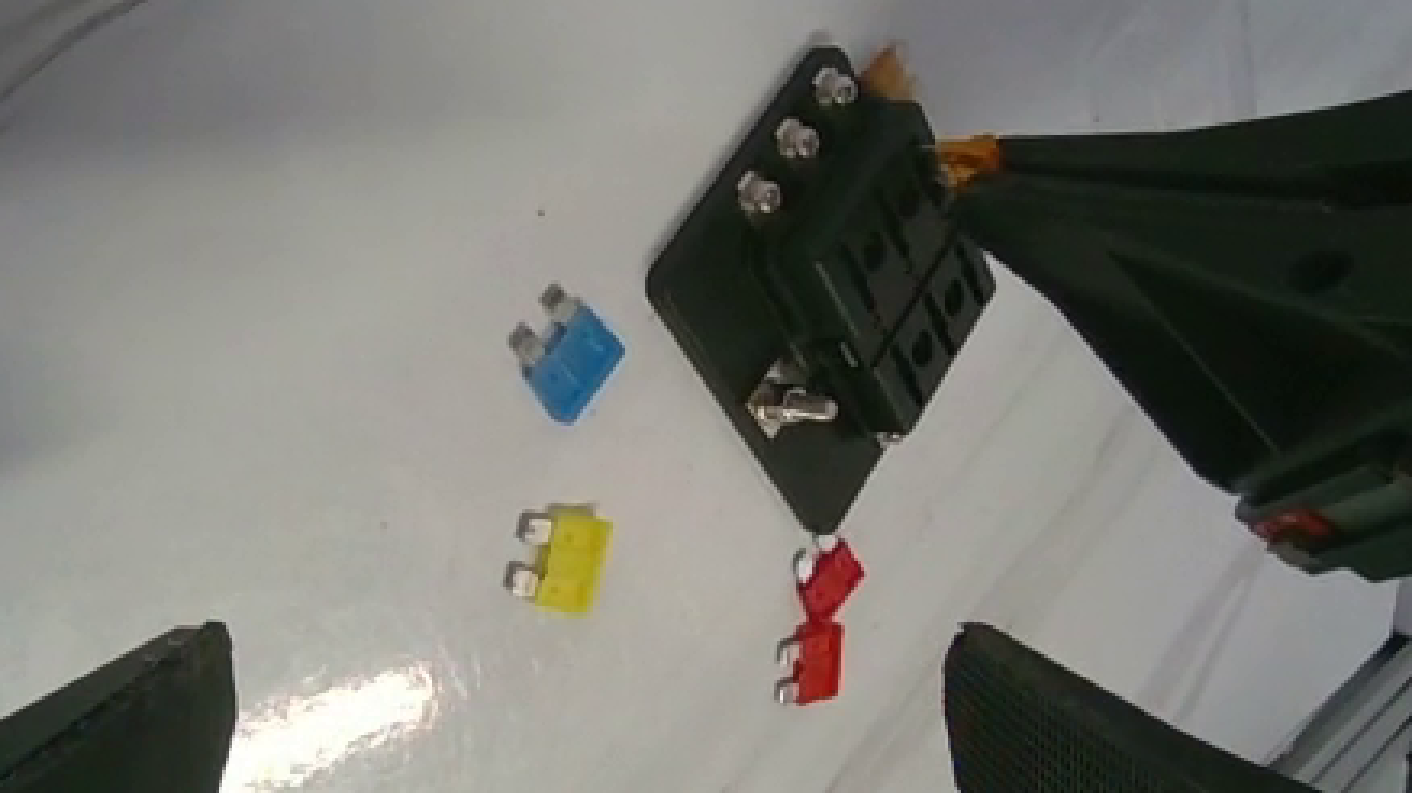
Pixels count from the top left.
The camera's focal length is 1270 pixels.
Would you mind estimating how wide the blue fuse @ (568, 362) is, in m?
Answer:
0.018 m.
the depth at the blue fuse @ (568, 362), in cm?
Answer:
22.9 cm.
